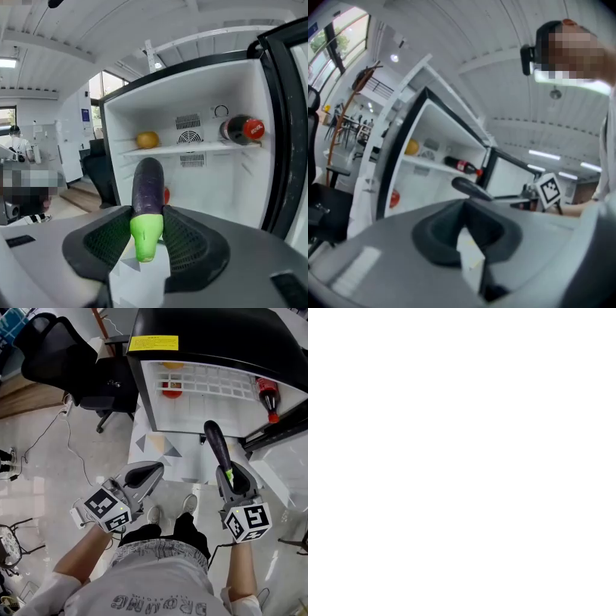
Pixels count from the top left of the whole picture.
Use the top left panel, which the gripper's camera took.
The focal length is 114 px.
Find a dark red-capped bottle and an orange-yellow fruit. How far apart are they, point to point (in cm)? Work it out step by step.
Dark red-capped bottle: at (241, 128), depth ~ 16.1 cm
Orange-yellow fruit: at (148, 139), depth ~ 37.3 cm
Offset across the image ~ 15.7 cm
Depth offset = 37.3 - 16.1 = 21.2 cm
Distance = sqrt(offset across the image**2 + depth offset**2) = sqrt(15.7**2 + 21.2**2) = 26.4 cm
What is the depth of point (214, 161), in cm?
37.4
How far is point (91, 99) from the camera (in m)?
3.87
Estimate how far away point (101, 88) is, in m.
4.31
